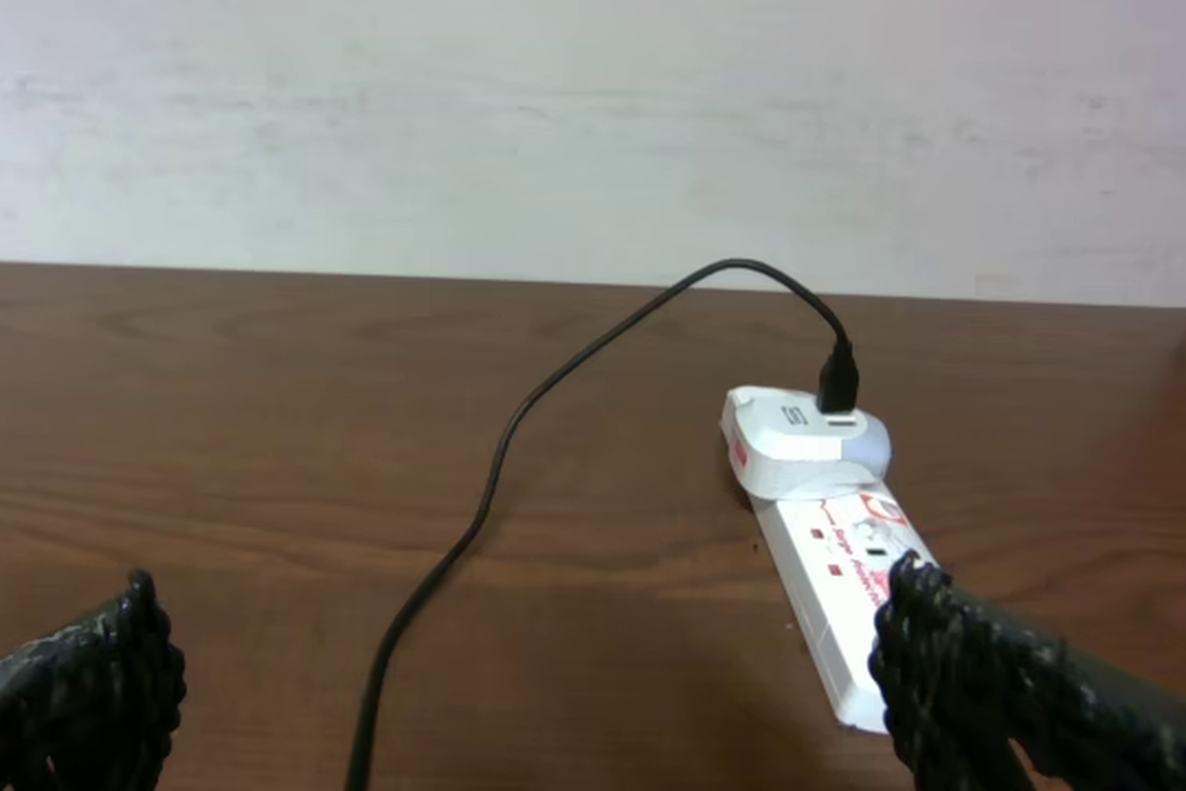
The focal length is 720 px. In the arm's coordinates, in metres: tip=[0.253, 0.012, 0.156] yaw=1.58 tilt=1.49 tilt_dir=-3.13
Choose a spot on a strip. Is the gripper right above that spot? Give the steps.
Strip: pixel (831, 548)
Going straight down, the gripper lands: below the picture
Offset right in the picture ≈ 0.137 m
Offset up in the picture ≈ 0.169 m
Picture right, in the arm's axes = (cos(yaw), sin(yaw)) = (cos(1.58), sin(1.58)) = (-0.009, 1.000)
Picture up, in the arm's axes = (-sin(yaw), cos(yaw)) = (-1.000, -0.009)
Move = offset right * picture right + offset up * picture up = 0.137 * (-0.009, 1.000) + 0.169 * (-1.000, -0.009) = (-0.170, 0.135) m
New position = tip + move = (0.253, 0.012) + (-0.170, 0.135) = (0.083, 0.147) m
Distance to move = sqrt((-0.170)^2 + 0.135^2) = 0.217 m
Lined up (within 0.02 m)? 0.217 >= 0.02, so no
